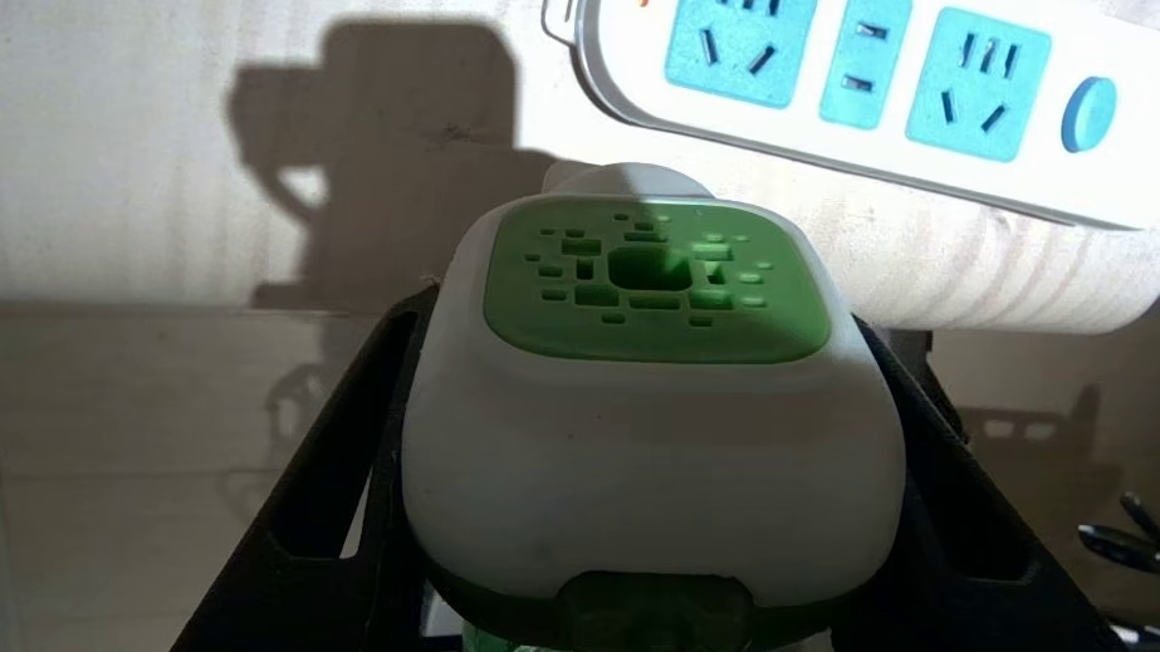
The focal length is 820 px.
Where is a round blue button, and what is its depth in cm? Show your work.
Location: (1088, 112)
Endpoints: (1076, 151), (1101, 77)
Apparent span = √((1101 - 1076)² + (151 - 77)²) = 78 px
Physical span ≈ 1.9 cm
Distance = focal length × physical span / apparent span = 820 × 1.9 / 78 = 20.0 cm
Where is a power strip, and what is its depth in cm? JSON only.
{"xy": [771, 40], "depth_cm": 19.8}
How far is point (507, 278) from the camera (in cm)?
8.9
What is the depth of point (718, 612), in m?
0.08
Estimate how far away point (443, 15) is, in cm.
21.6
